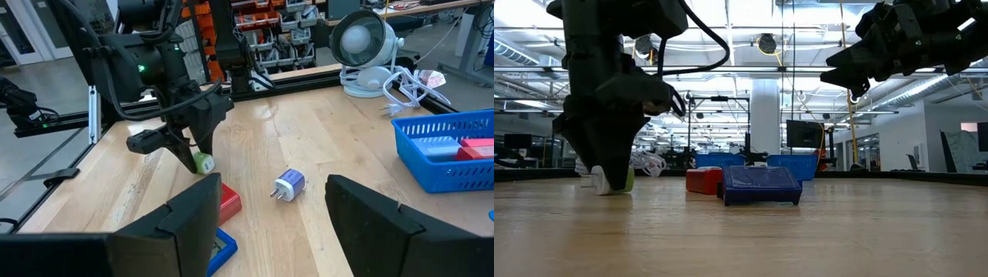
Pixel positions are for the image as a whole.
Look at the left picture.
**For a 11 centimeters opening, is the purple-and-white plug seen at <289, 185> narrow enough?**
yes

